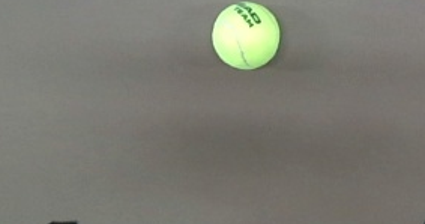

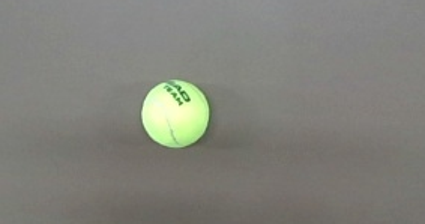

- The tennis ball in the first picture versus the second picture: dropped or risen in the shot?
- Risen
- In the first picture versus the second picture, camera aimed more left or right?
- Left
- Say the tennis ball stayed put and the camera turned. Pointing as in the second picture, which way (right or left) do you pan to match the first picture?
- Left
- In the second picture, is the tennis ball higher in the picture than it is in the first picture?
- No
